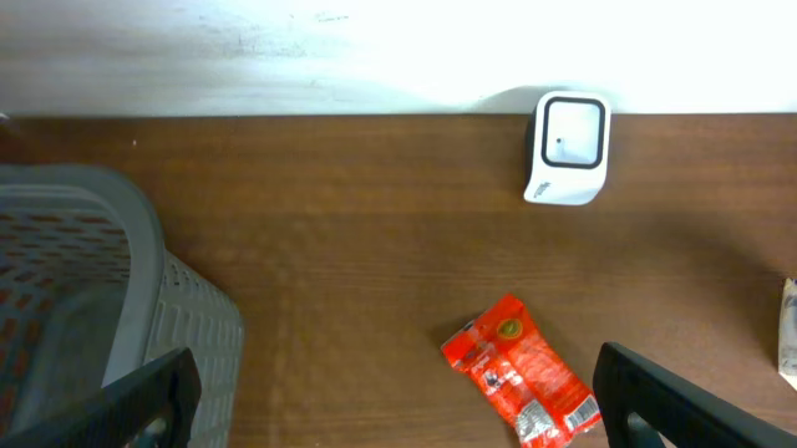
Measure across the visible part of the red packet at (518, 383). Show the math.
True size ≈ 9.2 cm
Edge pixels: (491, 405), (556, 355)
Size in the image = √((556 − 491)² + (405 − 355)²) = 82 px
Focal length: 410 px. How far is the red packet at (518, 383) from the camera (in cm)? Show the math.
Depth = focal length × true size / size in the image = 410 × 9.2 / 82 = 46.0 cm
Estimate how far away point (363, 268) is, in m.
0.523
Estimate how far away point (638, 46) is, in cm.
47.1
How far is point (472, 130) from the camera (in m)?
0.587
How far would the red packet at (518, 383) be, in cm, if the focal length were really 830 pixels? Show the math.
Depth = focal length × true size / size in the image = 830 × 9.2 / 82 = 93.1 cm
